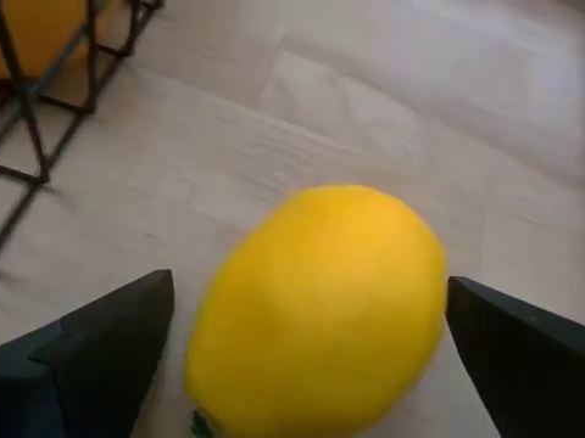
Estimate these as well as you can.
### How far the fingers are from the yellow lemon?
39 millimetres.

